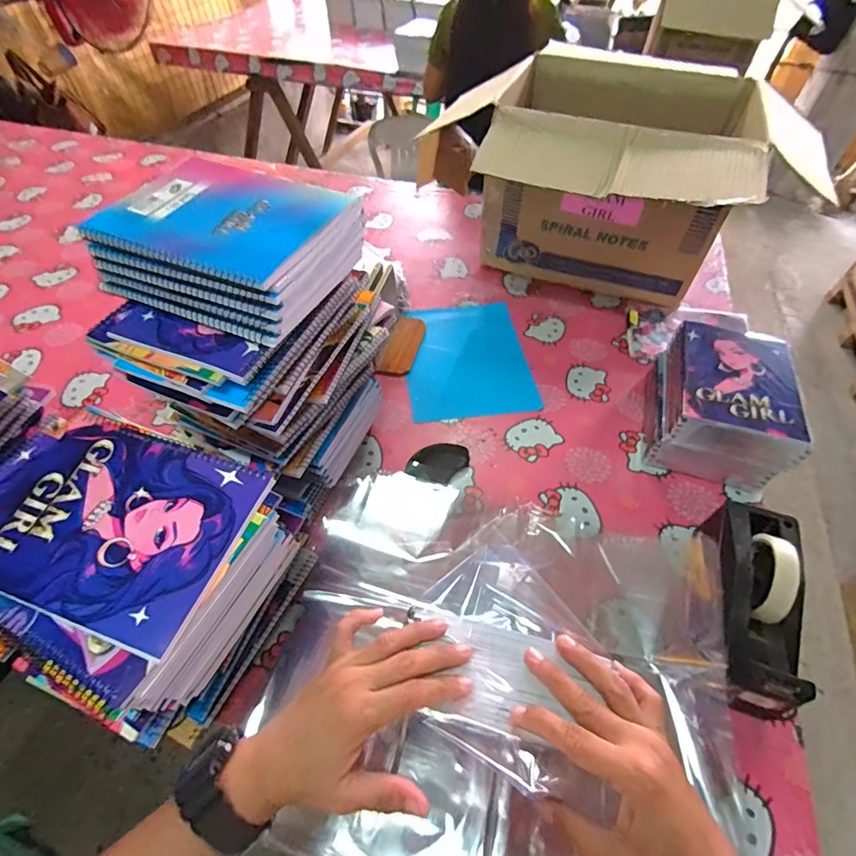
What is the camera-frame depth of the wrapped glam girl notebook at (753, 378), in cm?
61.6
